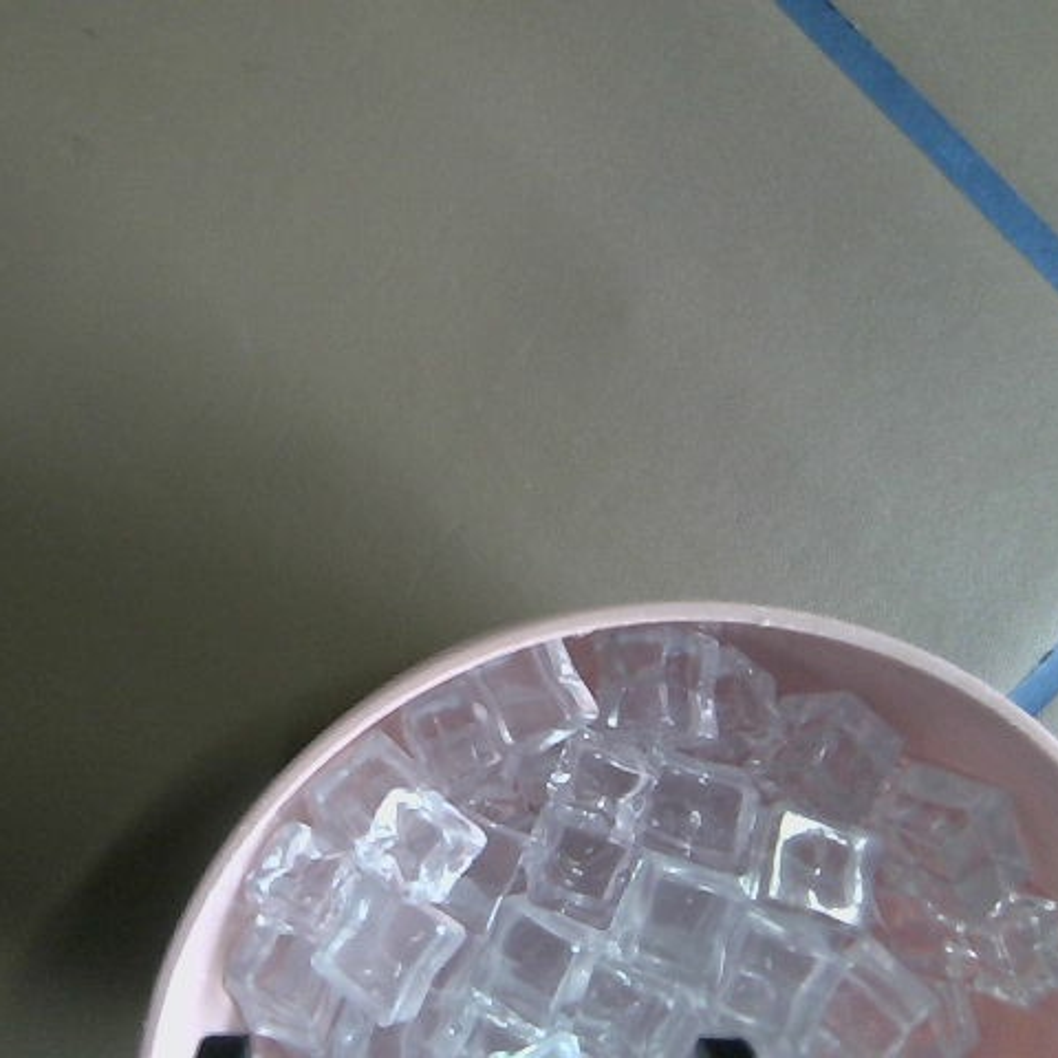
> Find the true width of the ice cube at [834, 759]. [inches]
0.9 inches
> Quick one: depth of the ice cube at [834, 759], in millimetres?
230 millimetres
